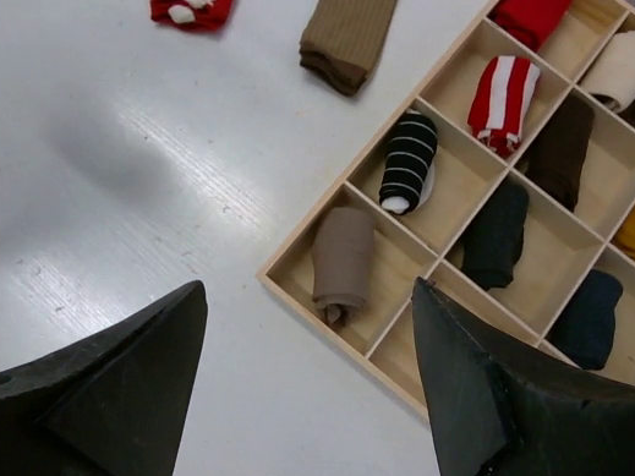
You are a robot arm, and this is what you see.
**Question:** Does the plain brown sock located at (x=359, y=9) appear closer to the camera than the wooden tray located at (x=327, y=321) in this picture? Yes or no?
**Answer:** no

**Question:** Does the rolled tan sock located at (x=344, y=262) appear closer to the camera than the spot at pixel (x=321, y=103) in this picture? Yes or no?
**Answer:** yes

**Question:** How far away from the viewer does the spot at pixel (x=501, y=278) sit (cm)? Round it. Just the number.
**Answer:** 41

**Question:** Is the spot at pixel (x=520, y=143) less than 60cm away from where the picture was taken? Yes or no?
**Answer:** yes

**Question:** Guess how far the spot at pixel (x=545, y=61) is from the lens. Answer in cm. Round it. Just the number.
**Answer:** 45

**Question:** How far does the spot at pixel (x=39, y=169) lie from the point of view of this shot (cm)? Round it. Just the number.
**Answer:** 47

